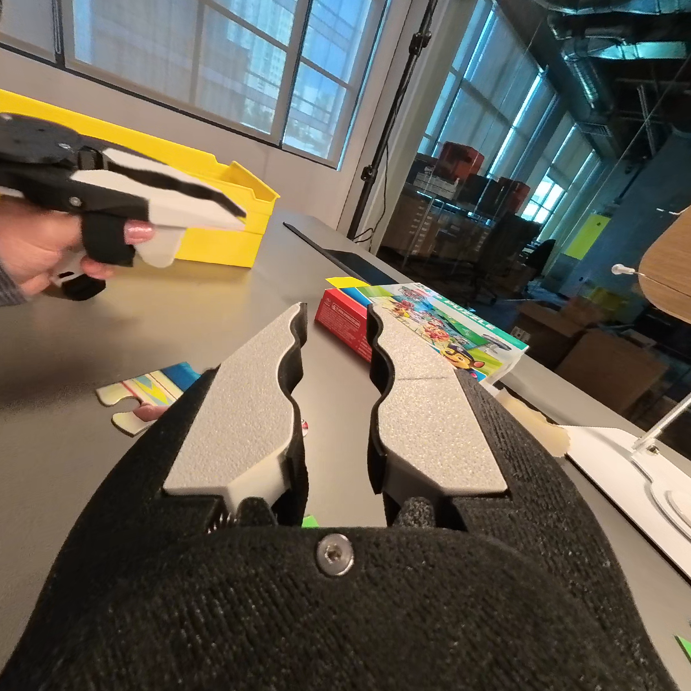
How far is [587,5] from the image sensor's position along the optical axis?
265.8 cm

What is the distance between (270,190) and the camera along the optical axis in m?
0.397

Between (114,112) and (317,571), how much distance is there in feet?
9.893

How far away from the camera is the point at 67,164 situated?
0.606ft

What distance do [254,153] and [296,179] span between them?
0.479 m

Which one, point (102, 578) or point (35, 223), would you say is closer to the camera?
point (102, 578)

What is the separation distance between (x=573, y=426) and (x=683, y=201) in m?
4.971

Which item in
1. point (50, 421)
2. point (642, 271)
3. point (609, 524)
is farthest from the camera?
point (642, 271)

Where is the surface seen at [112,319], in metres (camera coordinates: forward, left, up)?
(0.248, 0.187, 0.021)

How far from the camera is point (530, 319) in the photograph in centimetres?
277.5

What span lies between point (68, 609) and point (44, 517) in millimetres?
125

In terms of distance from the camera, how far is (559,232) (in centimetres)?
490.6

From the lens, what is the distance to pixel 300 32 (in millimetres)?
2483

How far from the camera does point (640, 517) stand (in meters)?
0.267

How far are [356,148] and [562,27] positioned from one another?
2391 mm

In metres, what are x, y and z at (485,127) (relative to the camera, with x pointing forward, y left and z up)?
(4.216, -1.880, 2.952)

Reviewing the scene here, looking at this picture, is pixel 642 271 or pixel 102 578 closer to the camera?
pixel 102 578

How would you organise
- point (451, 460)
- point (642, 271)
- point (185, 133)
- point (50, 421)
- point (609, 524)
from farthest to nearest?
point (185, 133) → point (642, 271) → point (609, 524) → point (50, 421) → point (451, 460)

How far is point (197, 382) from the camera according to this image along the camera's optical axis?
0.090m

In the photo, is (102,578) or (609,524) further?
(609,524)

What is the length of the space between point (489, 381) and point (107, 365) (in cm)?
33.4

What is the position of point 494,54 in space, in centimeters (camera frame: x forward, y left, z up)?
(363.8, -174.6, 342.4)

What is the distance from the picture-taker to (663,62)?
10.255ft
